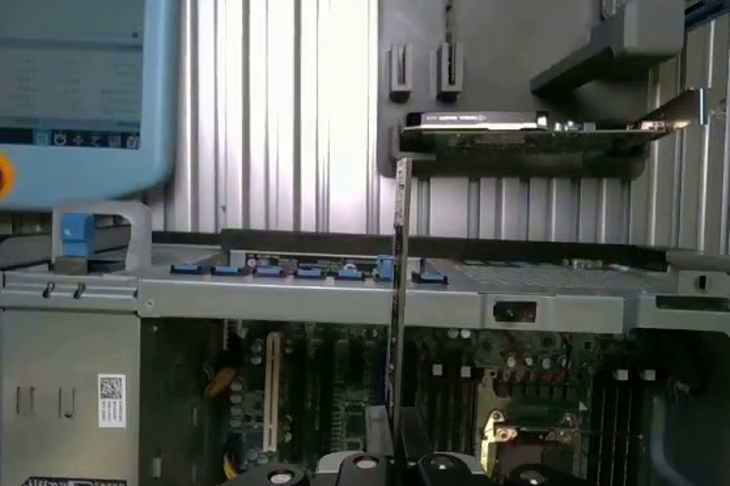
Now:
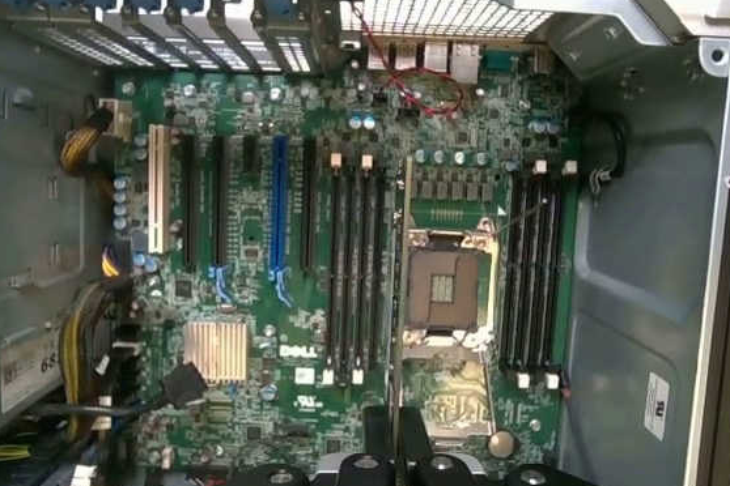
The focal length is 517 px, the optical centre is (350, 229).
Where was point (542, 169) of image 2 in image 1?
[624, 377]
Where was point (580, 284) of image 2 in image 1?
[656, 478]
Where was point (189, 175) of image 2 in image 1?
[298, 376]
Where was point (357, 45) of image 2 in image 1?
hidden
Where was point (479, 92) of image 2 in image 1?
hidden
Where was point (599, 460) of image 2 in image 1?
out of view
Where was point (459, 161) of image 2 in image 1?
[547, 366]
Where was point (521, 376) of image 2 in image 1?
out of view
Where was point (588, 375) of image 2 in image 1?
out of view
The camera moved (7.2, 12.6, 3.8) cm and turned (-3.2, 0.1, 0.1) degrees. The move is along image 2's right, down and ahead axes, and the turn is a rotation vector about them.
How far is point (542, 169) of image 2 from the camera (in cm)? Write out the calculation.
Same point in image 1: (624, 377)
Lens distortion: small
Corrected for the turn = (624, 377) rotated by (3.2, -0.1, -0.1) degrees = (619, 346)
Disparity in y = 346 − 169 = 177 px
Pixels from centre = 346 − 229 = 117 px
Depth = (focal length × move down − pixels from centre × move ahead) ÷ disparity = (517 × 12.6 − 117 × 3.8) ÷ 177 = (6514.2 − 444.6) ÷ 177 = 6069.6 ÷ 177 = 34.3 cm
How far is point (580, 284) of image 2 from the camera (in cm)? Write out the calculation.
Same point in image 1: (656, 478)
Lens distortion: small
Corrected for the turn = (656, 478) rotated by (3.2, -0.1, -0.1) degrees = (648, 443)
Disparity in y = 443 − 284 = 159 px
Pixels from centre = 443 − 229 = 214 px
Depth = (focal length × move down − pixels from centre × move ahead) ÷ disparity = (517 × 12.6 − 214 × 3.8) ÷ 159 = (6514.2 − 813.2) ÷ 159 = 5701 ÷ 159 = 35.9 cm
